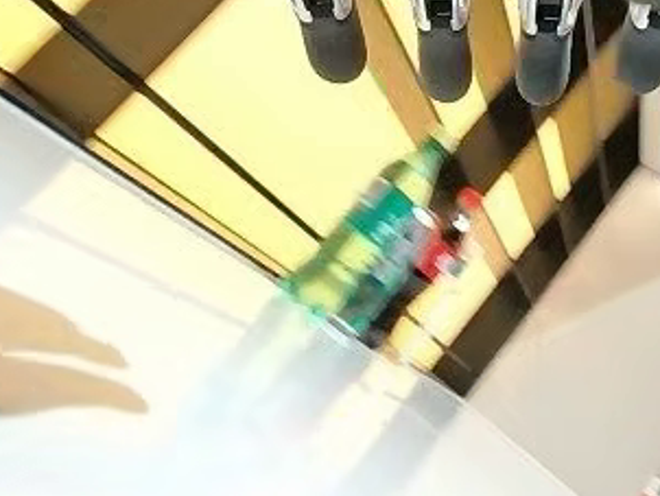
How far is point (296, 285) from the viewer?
764 millimetres

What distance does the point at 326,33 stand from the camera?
0.518 feet

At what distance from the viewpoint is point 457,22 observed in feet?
0.546

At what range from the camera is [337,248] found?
76.3 cm
